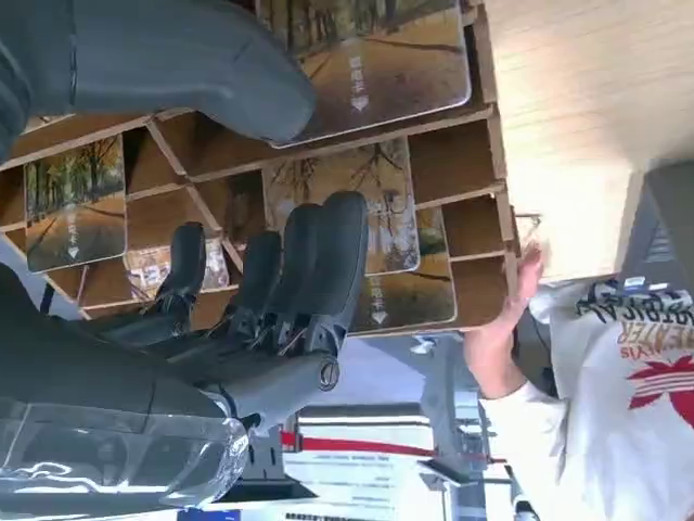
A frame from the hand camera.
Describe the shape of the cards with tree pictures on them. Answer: rectangular with rounded corners
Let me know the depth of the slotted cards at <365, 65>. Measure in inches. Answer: 4.9
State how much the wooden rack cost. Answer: can't tell from the photo
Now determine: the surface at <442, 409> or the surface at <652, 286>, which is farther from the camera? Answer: surface at <442, 409>
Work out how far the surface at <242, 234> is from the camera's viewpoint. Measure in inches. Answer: 7.1
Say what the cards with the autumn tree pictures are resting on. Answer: a wooden rack with compartments
